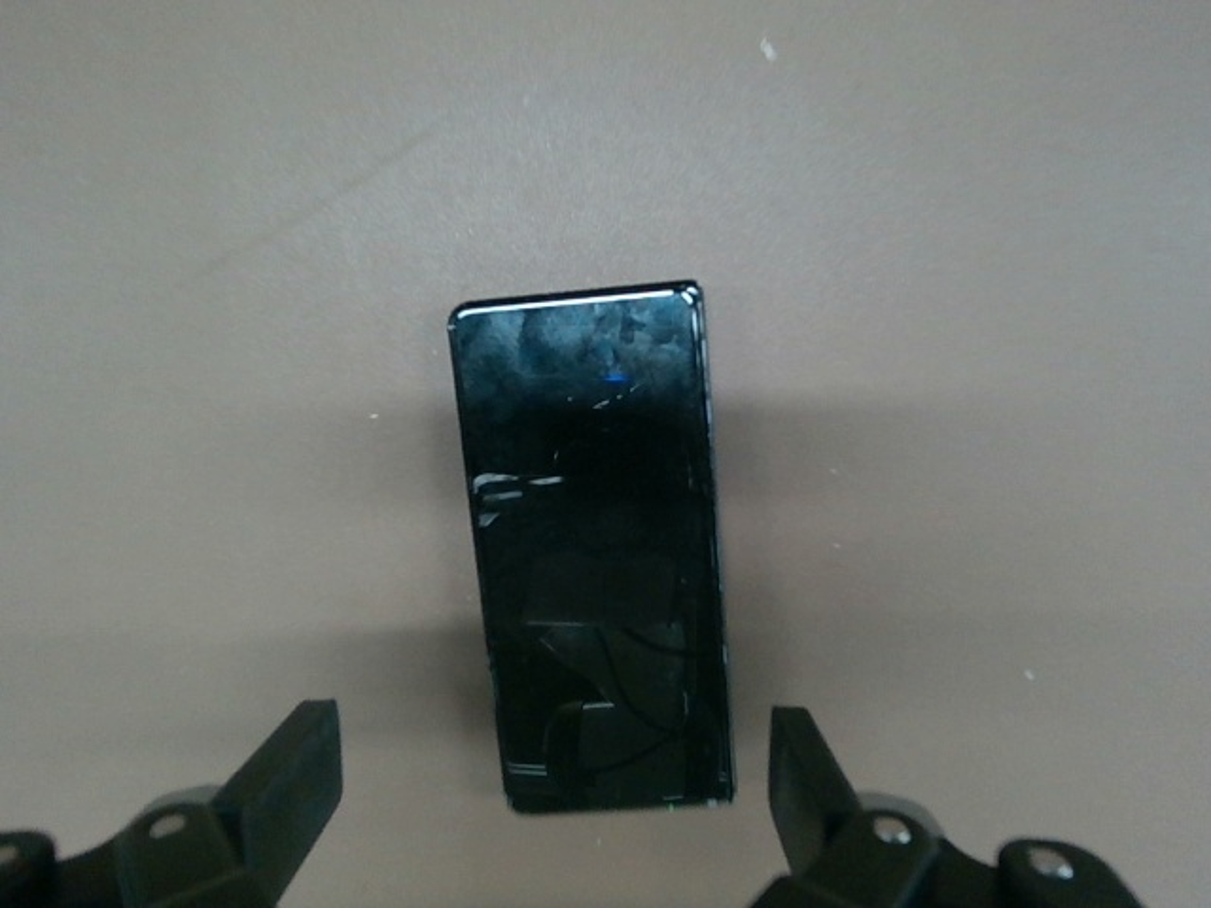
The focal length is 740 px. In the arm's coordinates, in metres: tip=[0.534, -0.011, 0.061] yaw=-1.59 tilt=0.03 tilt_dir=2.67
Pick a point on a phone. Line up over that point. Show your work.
Phone: at (581, 386)
Spot straight below the gripper: (572, 648)
Error right in the picture ≈ 0.005 m
Error up in the picture ≈ 0.073 m
Picture right, in the arm's axes = (cos(yaw), sin(yaw)) = (cos(-1.59), sin(-1.59)) = (-0.019, -1.000)
Picture up, in the arm's axes = (-sin(yaw), cos(yaw)) = (1.000, -0.019)
Move = error right × picture right + error up × picture up = 0.005 × (-0.019, -1.000) + 0.073 × (1.000, -0.019) = (0.073, -0.006) m
New position = tip + move = (0.534, -0.011) + (0.073, -0.006) = (0.607, -0.017) m
Length of the move = √(0.073² + (-0.006)²) = 0.073 m
Lined up to begin with (within 0.02 m)? 0.073 ≥ 0.02, so no
